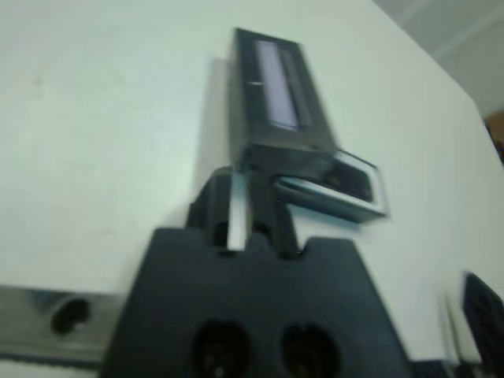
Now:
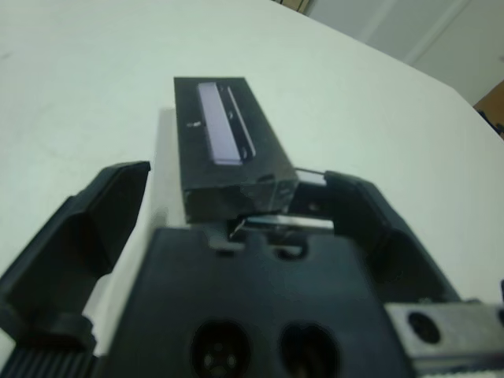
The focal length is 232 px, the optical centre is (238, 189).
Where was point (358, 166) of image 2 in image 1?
[372, 153]
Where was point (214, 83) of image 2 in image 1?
[270, 43]
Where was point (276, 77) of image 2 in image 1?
[316, 46]
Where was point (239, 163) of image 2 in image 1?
[294, 129]
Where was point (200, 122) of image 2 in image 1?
[261, 82]
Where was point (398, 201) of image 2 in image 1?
[397, 192]
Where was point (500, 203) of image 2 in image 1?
[479, 214]
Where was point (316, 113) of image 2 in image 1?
[346, 93]
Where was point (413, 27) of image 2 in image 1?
[450, 21]
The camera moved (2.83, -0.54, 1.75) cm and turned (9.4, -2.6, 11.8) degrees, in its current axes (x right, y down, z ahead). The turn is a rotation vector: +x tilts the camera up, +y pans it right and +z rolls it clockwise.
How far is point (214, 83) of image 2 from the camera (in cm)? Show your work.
Same point in image 1: (270, 43)
Lens distortion: small
Without the rotation = (270, 43) rotated by (-9.4, 2.6, -11.8) degrees = (253, 87)
Shift in x = 253 − 214 = 39 px
Pixels from centre = 253 − 238 = 15 px
Depth = (focal length × move right − pixels from centre × move ahead) / shift = (232 × 2.83 − 15 × 1.75) / 39 = (656.56 − 26.25) / 39 = 630.31 / 39 = 16.2 cm
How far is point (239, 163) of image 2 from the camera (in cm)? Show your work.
Same point in image 1: (294, 129)
Lens distortion: small
Without the rotation = (294, 129) rotated by (-9.4, 2.6, -11.8) degrees = (294, 157)
Shift in x = 294 − 239 = 55 px
Pixels from centre = 294 − 238 = 56 px
Depth = (focal length × move right − pixels from centre × move ahead) / shift = (232 × 2.83 − 56 × 1.75) / 55 = (656.56 − 98) / 55 = 558.56 / 55 = 10.2 cm
